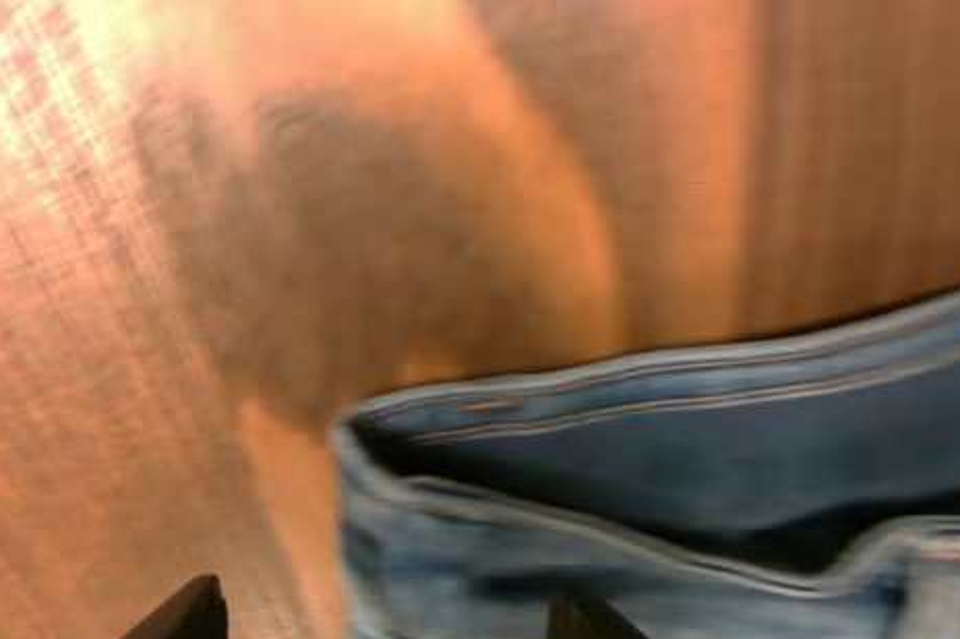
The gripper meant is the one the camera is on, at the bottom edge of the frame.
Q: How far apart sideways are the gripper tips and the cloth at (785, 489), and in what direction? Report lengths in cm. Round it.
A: Right by 7 centimetres
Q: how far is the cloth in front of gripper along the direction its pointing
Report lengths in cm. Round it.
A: 3 centimetres
